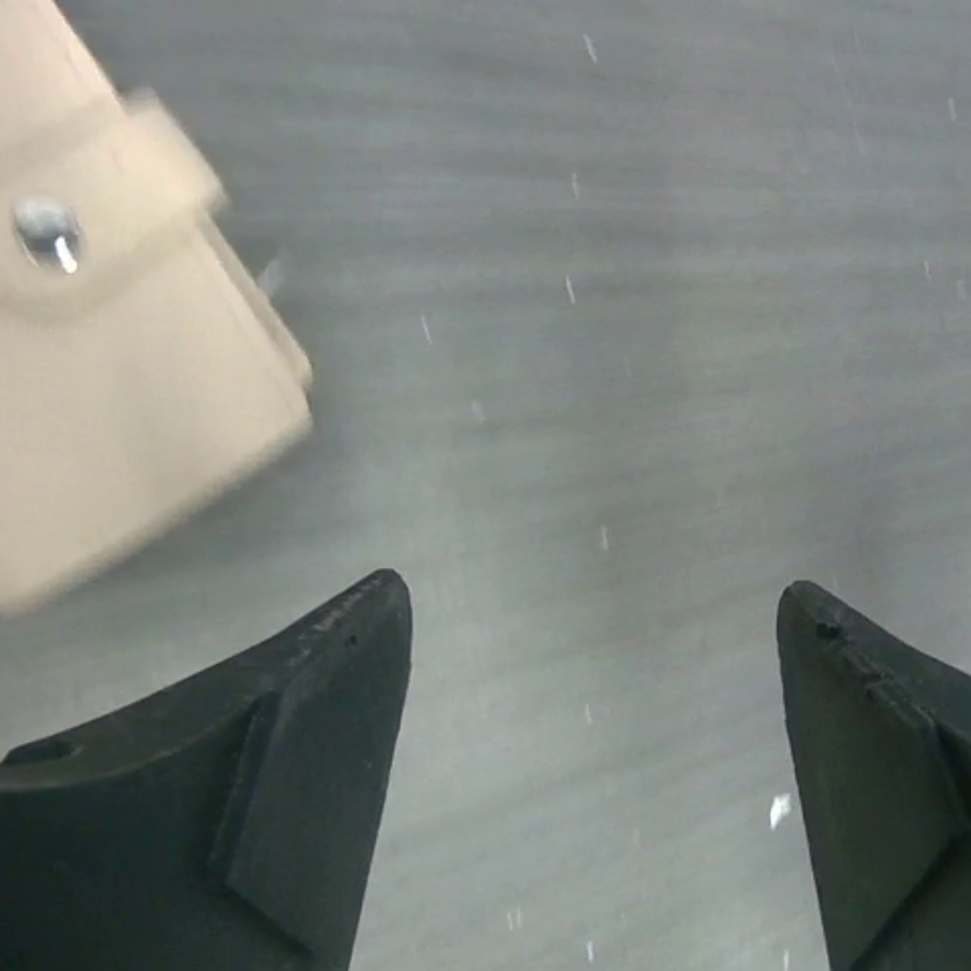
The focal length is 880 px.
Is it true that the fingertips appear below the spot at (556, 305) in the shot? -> Yes.
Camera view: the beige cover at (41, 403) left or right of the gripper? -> I'd say left.
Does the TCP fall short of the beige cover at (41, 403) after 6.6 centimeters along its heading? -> no
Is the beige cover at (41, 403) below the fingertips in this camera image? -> No.
